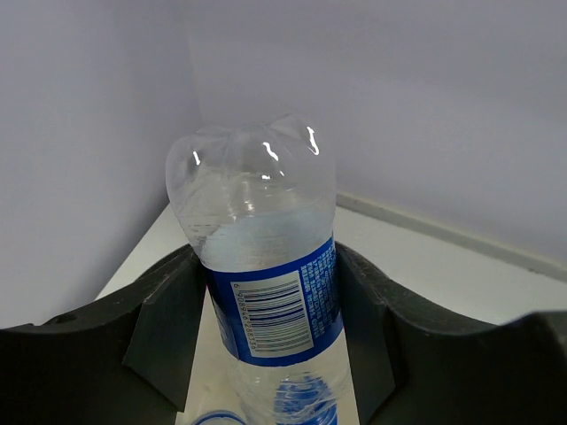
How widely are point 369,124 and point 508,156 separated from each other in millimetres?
176

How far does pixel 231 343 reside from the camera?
5.27 inches

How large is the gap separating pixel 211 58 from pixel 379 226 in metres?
0.349

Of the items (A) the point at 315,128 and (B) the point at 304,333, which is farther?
(A) the point at 315,128

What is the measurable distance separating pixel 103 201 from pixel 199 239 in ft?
1.177

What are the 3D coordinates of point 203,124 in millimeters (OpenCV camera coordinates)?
(-139, -157, 583)

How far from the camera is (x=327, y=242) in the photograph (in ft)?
0.424

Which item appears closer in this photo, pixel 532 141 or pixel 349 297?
pixel 349 297

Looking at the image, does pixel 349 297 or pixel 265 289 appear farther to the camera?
pixel 265 289

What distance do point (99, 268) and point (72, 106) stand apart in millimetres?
220

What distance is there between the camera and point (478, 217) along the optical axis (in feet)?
1.696

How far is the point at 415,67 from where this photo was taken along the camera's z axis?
1.289 ft

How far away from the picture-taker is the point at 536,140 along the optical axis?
40.3cm

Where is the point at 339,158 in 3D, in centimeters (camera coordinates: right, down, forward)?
(8.2, -9.1, 53.3)

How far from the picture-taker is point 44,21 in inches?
11.58

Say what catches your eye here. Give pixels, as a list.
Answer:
- clear plastic bottle (257, 221)

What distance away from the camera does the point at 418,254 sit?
20.33 inches

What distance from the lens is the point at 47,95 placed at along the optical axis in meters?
0.317
